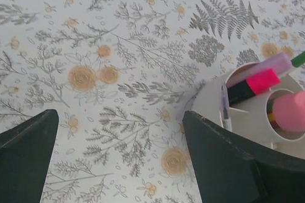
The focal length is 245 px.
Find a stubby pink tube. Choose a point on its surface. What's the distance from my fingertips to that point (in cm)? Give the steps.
Where the fingertips would meet: pixel (120, 115), depth: about 14.9 cm
Stubby pink tube: pixel (299, 111), depth: about 25.4 cm
Ahead = object depth - fingertip depth = 25.4 - 14.9 = 10.5 cm
Right of the fingertips: about 18.8 cm
Down from the fingertips: about 0.8 cm
Distance = sqrt(ahead^2 + right^2 + down^2) = sqrt(10.5^2 + 18.8^2 + 0.8^2) = 21.5 cm
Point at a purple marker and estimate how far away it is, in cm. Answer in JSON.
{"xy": [270, 67], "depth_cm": 29.6}
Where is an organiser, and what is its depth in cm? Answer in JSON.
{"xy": [208, 106], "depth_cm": 31.5}
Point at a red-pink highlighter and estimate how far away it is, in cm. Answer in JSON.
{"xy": [263, 81], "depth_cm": 29.6}
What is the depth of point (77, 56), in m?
0.365
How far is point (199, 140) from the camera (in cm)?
12.3
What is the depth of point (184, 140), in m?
0.370
